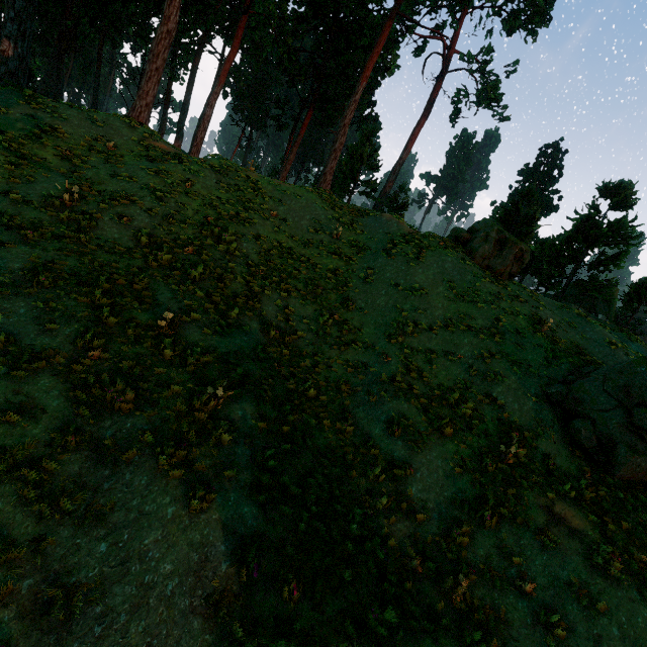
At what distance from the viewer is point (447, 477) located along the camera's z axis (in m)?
9.49

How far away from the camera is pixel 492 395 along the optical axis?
1194 centimetres

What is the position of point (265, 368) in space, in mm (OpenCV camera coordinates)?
(-1842, 1425, 10250)

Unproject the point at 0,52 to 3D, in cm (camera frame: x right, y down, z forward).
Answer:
(-1555, -1306, 1557)

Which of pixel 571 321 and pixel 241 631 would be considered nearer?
pixel 241 631

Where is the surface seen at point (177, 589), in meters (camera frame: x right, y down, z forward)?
(-2.41, 4.39, 5.33)

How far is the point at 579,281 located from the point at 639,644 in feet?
85.5

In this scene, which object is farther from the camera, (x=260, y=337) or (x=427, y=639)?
(x=260, y=337)

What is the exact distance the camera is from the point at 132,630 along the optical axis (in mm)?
4902

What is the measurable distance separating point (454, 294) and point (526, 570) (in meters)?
10.5

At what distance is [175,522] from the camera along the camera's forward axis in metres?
5.81

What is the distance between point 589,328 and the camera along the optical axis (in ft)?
54.0

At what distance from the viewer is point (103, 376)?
7.25m

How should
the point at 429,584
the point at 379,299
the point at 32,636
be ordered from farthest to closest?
the point at 379,299 → the point at 429,584 → the point at 32,636

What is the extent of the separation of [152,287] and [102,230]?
3.12 m

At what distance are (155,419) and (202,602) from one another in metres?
3.41

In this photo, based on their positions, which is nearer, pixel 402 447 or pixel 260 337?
pixel 402 447

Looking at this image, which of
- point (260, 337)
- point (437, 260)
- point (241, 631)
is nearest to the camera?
point (241, 631)

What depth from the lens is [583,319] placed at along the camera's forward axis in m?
17.0

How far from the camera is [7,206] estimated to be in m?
10.5

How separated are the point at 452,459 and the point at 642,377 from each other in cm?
671

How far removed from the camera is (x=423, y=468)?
9.38 m

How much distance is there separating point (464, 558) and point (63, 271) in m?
13.0
